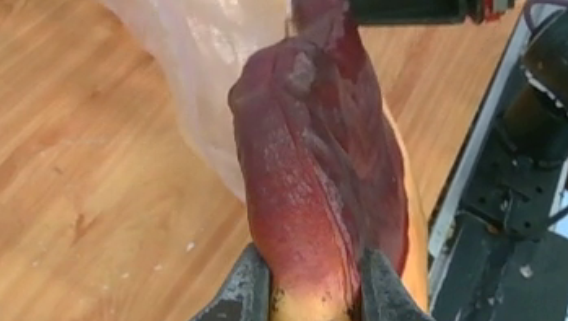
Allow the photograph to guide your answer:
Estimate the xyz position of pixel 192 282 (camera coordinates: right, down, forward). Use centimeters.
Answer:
(-5.8, 7.9, 45.8)

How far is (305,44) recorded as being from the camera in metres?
0.152

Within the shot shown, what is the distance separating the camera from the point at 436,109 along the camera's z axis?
60.1cm

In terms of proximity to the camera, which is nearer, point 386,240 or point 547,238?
point 386,240

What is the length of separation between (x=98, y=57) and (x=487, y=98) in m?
0.336

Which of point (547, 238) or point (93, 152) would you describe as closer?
point (93, 152)

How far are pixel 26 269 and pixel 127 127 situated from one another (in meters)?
0.127

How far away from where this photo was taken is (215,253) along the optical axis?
47.4cm

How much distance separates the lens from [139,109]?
20.80 inches

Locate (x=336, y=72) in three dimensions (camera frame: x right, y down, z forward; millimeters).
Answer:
(12, -19, 153)

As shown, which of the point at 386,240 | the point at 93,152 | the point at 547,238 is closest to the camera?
the point at 386,240

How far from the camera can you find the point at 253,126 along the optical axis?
136 millimetres

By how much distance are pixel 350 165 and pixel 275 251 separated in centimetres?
2.9

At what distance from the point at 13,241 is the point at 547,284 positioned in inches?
14.81

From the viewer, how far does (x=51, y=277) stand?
439 millimetres

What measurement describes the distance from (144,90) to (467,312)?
289 mm

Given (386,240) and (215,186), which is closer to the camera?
(386,240)

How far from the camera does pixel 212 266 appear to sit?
46.9 centimetres

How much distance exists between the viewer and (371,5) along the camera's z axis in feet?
1.093

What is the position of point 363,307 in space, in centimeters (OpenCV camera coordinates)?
(1.3, 2.3, 10.9)

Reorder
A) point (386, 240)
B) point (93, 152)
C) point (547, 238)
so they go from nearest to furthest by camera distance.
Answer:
point (386, 240)
point (93, 152)
point (547, 238)

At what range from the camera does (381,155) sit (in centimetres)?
15.9

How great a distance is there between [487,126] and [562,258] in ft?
0.437
